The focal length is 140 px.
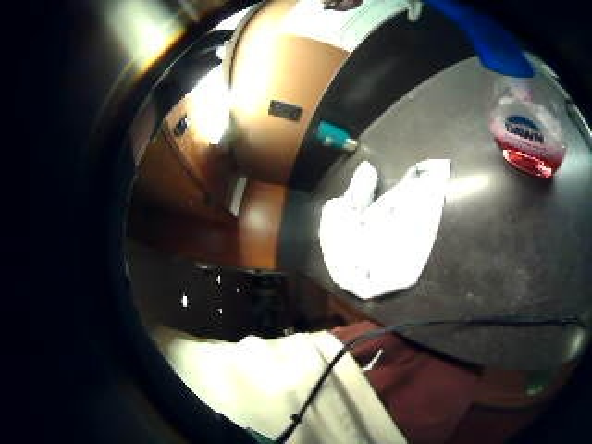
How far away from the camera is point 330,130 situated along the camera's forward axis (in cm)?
44.4

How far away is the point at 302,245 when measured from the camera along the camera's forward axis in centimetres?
103.6

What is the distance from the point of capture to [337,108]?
0.392 meters

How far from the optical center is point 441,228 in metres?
0.190

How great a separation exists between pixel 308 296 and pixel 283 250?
1.491 ft

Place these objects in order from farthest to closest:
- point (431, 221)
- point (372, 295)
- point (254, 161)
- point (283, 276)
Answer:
point (283, 276) > point (254, 161) > point (372, 295) > point (431, 221)

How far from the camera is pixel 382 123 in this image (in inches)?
14.92

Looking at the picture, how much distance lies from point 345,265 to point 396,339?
24.6cm

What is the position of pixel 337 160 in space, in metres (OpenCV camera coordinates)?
(0.032, -0.348, 0.684)

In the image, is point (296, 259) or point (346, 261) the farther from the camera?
point (296, 259)

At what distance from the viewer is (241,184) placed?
2.852 feet

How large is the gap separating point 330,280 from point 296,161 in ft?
2.094

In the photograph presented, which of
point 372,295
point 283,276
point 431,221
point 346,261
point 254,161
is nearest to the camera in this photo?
point 431,221

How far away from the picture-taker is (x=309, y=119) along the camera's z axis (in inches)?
17.79

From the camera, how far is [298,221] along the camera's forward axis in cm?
105.7

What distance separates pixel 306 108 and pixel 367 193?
1.295 ft

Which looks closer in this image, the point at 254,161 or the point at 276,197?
the point at 254,161

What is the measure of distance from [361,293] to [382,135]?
0.461 m

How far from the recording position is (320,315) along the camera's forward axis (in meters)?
1.141

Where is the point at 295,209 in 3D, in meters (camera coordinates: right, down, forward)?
(-0.282, -0.133, 1.069)

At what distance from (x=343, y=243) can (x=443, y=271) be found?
0.291m

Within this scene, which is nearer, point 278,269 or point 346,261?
point 346,261

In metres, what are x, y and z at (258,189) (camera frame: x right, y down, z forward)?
(-0.554, -0.284, 0.966)
